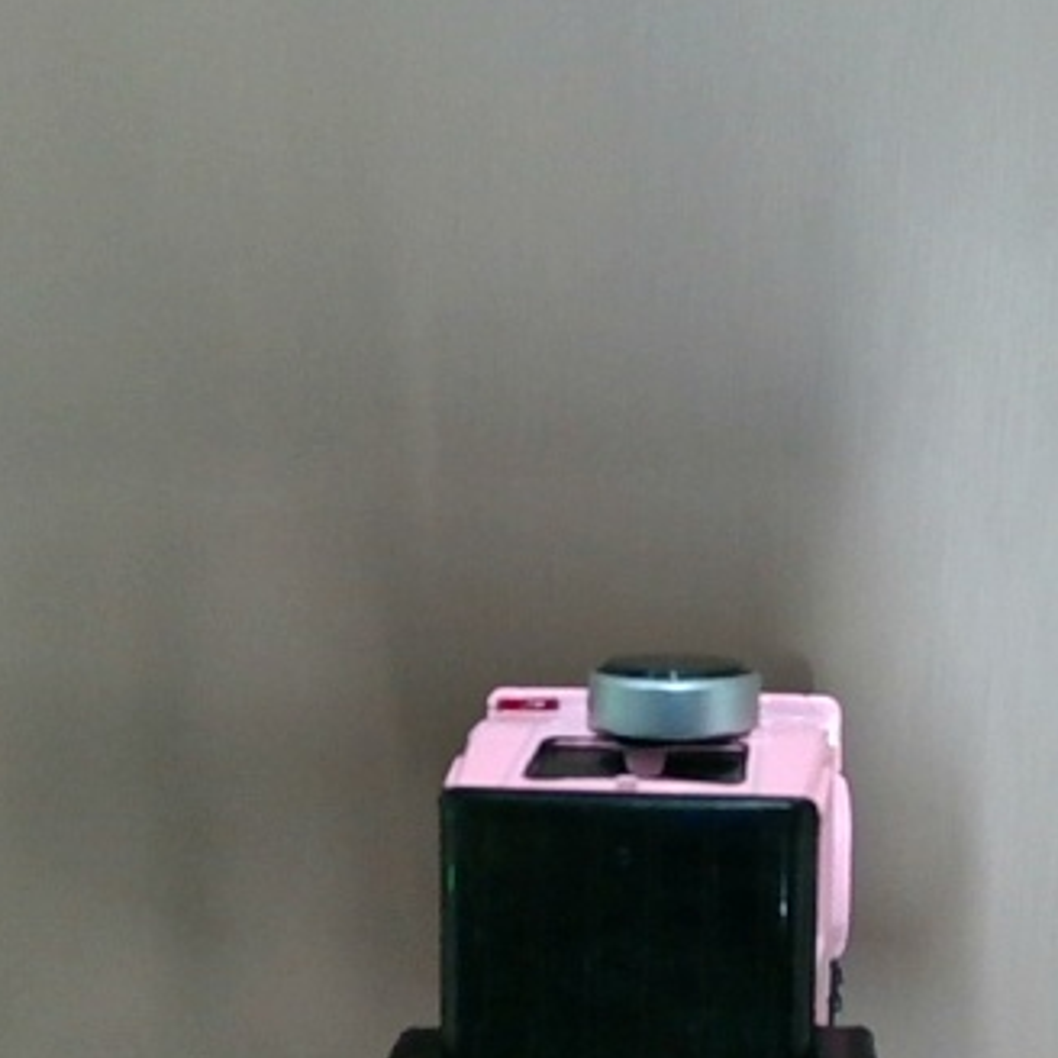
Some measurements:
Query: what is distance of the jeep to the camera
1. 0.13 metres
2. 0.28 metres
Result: 1.
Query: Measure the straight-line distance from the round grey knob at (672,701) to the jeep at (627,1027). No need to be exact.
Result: 0.04 metres.
